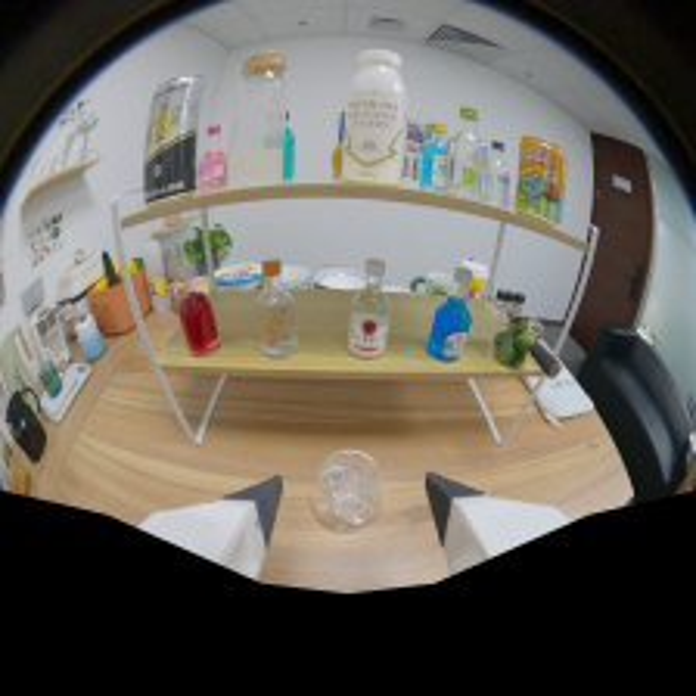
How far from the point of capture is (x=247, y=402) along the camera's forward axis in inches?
16.97

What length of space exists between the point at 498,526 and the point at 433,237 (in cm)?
217.4

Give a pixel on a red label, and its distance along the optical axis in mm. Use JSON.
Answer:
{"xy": [368, 324], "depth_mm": 254}

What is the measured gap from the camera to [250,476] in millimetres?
320

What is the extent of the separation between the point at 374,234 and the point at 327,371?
1891 millimetres

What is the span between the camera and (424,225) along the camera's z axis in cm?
186.8

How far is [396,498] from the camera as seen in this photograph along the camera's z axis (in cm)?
30.8

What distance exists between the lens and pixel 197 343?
0.260 m

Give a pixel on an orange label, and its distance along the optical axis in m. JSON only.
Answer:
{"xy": [278, 327], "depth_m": 0.253}

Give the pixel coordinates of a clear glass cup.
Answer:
(346, 489)

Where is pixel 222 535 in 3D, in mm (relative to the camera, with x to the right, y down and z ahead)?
(-40, 59, 63)

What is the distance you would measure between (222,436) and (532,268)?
8.908 ft

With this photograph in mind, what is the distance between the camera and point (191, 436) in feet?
1.085

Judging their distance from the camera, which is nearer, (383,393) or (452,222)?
(383,393)

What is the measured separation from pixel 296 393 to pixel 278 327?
0.226 m

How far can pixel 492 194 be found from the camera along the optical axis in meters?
0.261

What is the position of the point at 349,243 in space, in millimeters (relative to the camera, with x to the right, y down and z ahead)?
(11, -808, 1960)

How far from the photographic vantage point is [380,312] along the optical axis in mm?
250

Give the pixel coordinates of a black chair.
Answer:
[641,408]

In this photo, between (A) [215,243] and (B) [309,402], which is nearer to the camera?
(B) [309,402]

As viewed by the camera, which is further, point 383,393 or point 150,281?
point 150,281

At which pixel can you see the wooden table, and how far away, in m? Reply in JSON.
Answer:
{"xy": [141, 452], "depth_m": 0.314}

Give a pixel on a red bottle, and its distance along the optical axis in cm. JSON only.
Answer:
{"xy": [197, 321], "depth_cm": 24.7}
